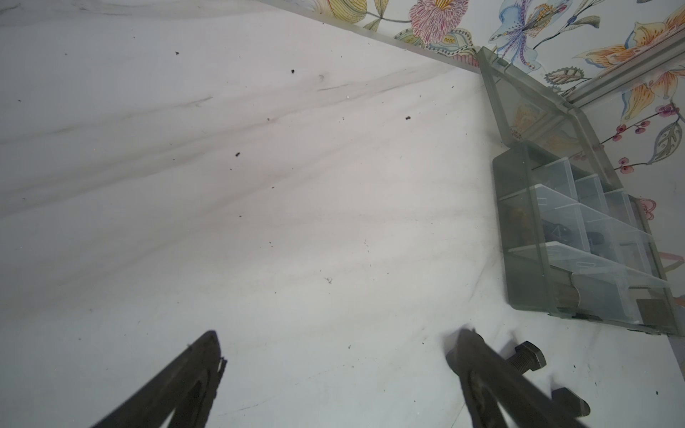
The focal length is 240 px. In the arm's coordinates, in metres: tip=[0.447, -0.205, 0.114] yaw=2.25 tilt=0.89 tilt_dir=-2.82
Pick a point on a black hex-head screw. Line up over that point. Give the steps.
Black hex-head screw: at (526, 360)
Going straight down, the gripper lands at: (285, 323)
Error right in the picture ≈ 0.242 m
Error up in the picture ≈ -0.039 m
Picture right, in the arm's axes = (cos(yaw), sin(yaw)) = (cos(2.25), sin(2.25)) = (-0.628, 0.778)
Picture up, in the arm's axes = (-sin(yaw), cos(yaw)) = (-0.778, -0.628)
Move = error right × picture right + error up × picture up = 0.242 × (-0.628, 0.778) + (-0.039) × (-0.778, -0.628) = (-0.122, 0.213) m
New position = tip + move = (0.447, -0.205) + (-0.122, 0.213) = (0.325, 0.008) m
Distance to move = √((-0.122)² + 0.213²) = 0.245 m
Lined up to begin with (within 0.02 m)? 0.245 ≥ 0.02, so no
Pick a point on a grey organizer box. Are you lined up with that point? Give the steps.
Grey organizer box: at (583, 269)
Going straight down, the gripper lands at: (285, 323)
Error right in the picture ≈ 0.384 m
Error up in the picture ≈ 0.051 m
Picture right, in the arm's axes = (cos(yaw), sin(yaw)) = (cos(2.25), sin(2.25)) = (-0.628, 0.778)
Picture up, in the arm's axes = (-sin(yaw), cos(yaw)) = (-0.778, -0.628)
Move = error right × picture right + error up × picture up = 0.384 × (-0.628, 0.778) + 0.051 × (-0.778, -0.628) = (-0.281, 0.267) m
New position = tip + move = (0.447, -0.205) + (-0.281, 0.267) = (0.166, 0.062) m
Distance to move = √((-0.281)² + 0.267²) = 0.388 m
Lined up (within 0.02 m)? 0.388 ≥ 0.02, so no
